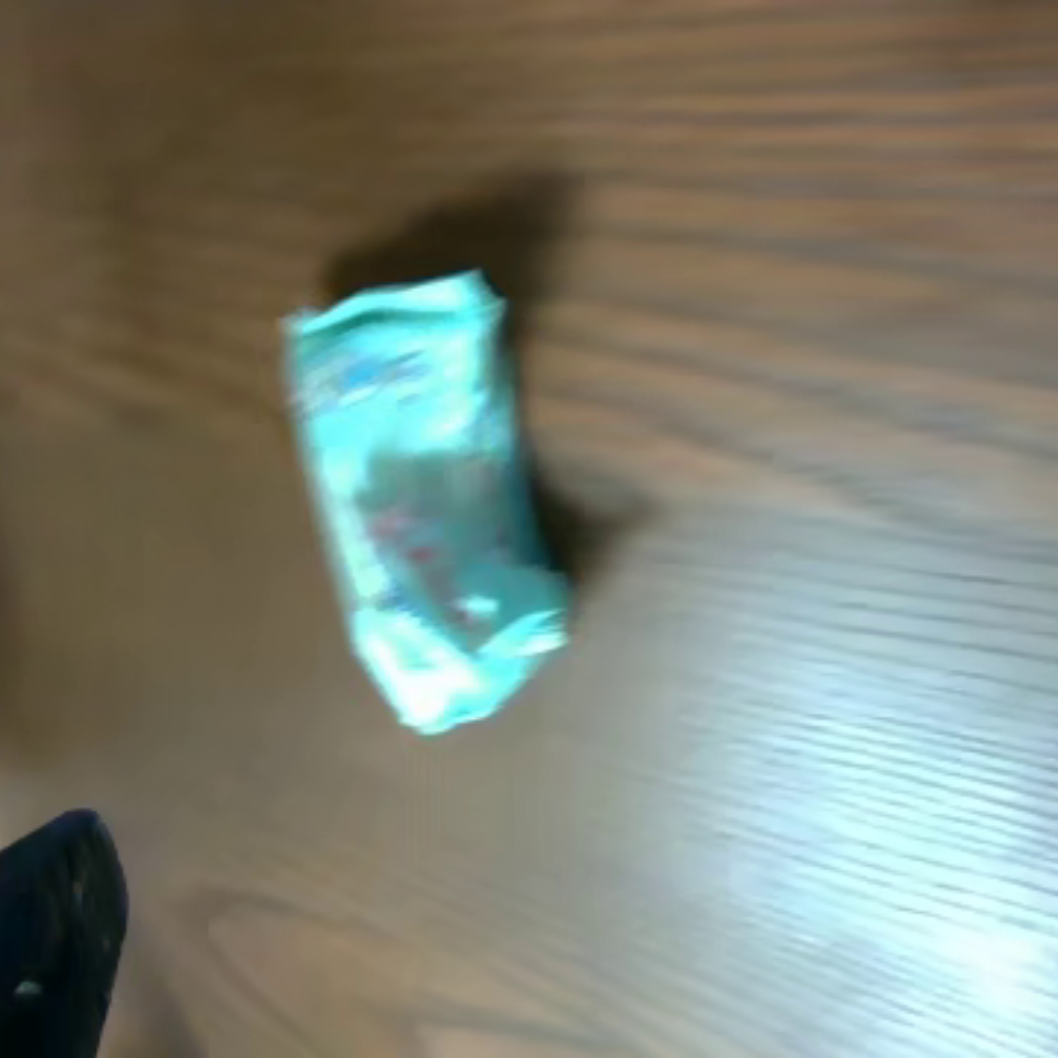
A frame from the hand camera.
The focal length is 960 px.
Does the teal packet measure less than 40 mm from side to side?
No

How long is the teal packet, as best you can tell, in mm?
108

